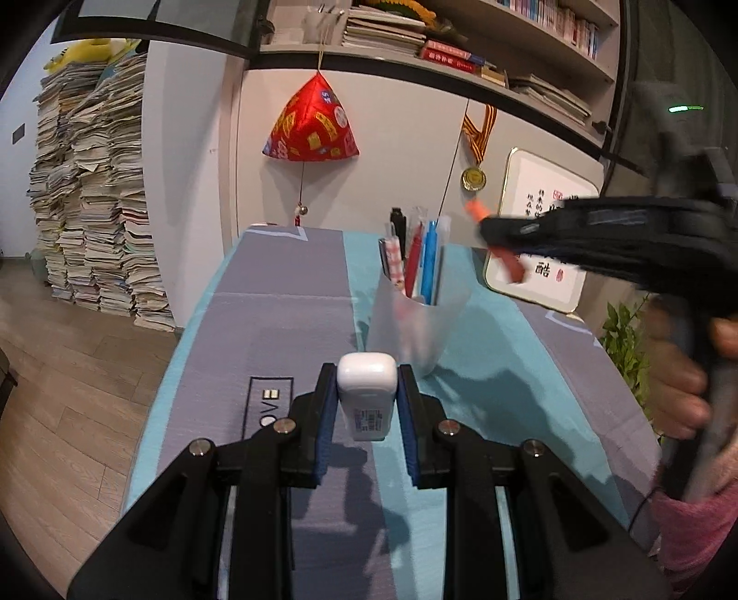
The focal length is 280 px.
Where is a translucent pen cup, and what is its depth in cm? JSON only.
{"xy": [408, 330], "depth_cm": 21.4}
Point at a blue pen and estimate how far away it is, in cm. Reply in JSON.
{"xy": [429, 261], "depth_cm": 24.5}
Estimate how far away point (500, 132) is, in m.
0.56
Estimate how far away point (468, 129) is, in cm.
54.8
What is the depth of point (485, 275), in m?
0.41
